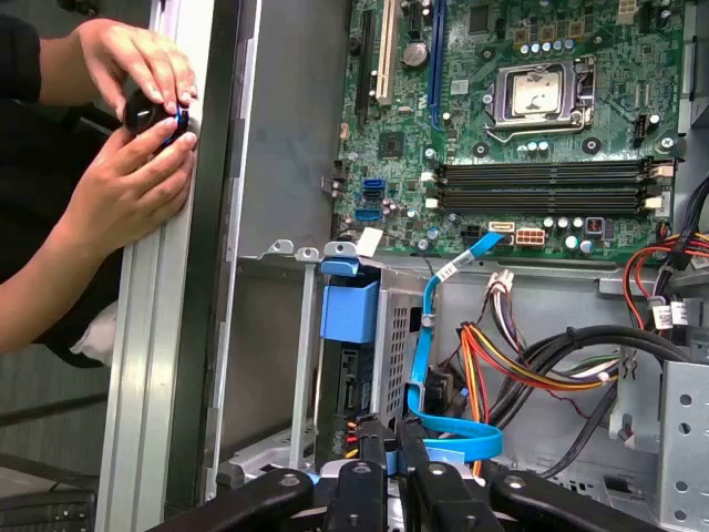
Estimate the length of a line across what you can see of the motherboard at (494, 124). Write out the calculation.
Actual size ~ 24.6 cm
Opposite edges: (343, 118), (676, 133)
Size in the image = sqrt((676 - 343)**2 + (133 - 118)**2) = 333 px
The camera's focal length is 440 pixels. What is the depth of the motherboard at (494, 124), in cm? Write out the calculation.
Depth = focal length * actual size / size in the image = 440 * 24.6 / 333 = 32.5 cm
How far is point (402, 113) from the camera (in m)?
0.36
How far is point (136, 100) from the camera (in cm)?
43.6
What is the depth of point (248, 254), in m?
0.28
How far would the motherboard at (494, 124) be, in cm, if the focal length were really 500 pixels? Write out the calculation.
Depth = focal length * actual size / size in the image = 500 * 24.6 / 333 = 36.9 cm
